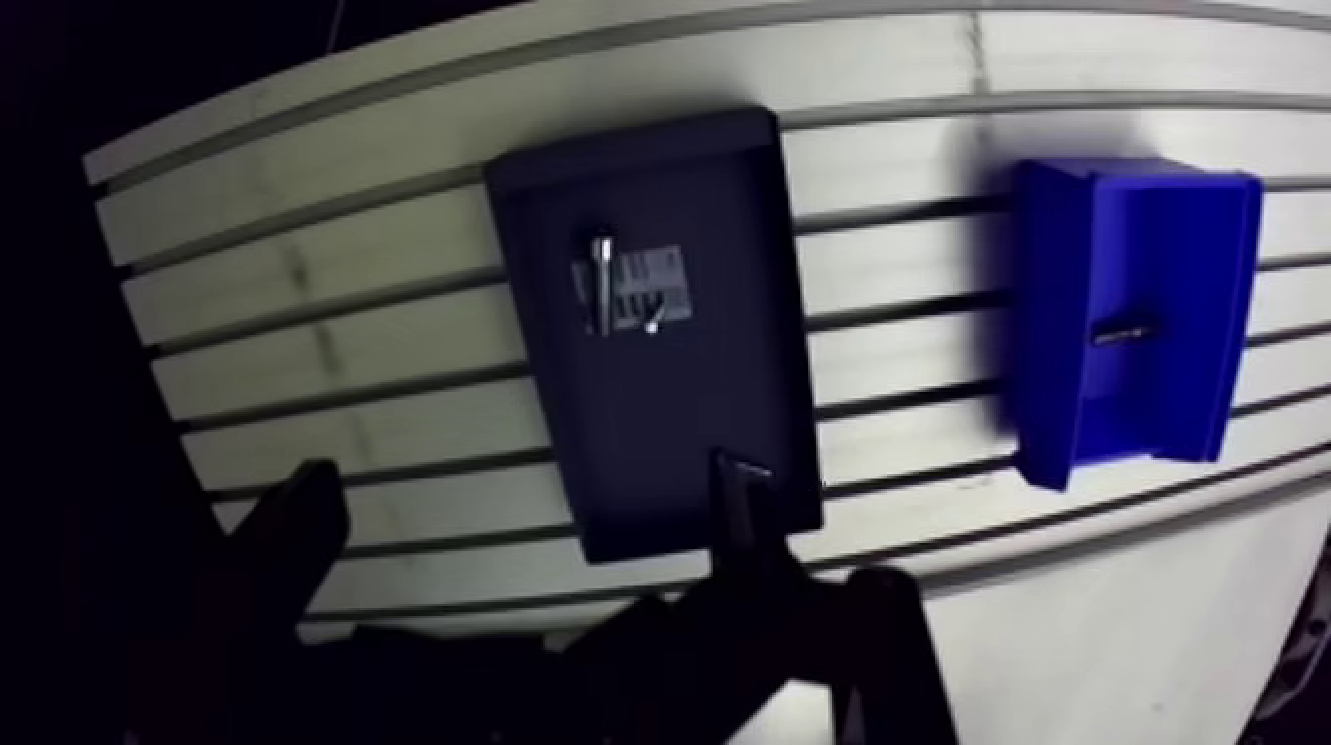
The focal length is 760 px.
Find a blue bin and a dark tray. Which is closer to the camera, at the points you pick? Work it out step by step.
Blue bin: at (1133, 222), depth ~ 33.7 cm
Dark tray: at (686, 391), depth ~ 37.6 cm
Compare the depths: 33.7 < 37.6
Closer: blue bin
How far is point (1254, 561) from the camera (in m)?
0.427
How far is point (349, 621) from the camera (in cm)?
45.4
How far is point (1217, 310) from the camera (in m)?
0.298
